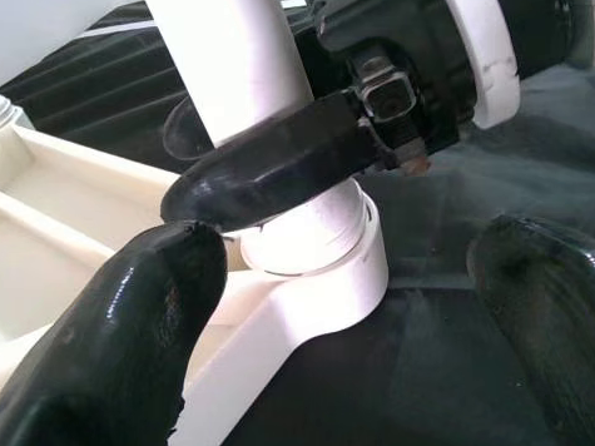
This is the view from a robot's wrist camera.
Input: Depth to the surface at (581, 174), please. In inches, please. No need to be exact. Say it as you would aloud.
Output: nine inches
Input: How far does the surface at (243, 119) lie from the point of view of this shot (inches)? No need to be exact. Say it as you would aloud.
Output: six inches
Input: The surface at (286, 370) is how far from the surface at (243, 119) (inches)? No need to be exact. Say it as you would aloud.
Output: four inches
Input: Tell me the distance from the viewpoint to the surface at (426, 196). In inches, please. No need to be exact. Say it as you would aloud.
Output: ten inches
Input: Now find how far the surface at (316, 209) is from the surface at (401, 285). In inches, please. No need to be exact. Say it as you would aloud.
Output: three inches
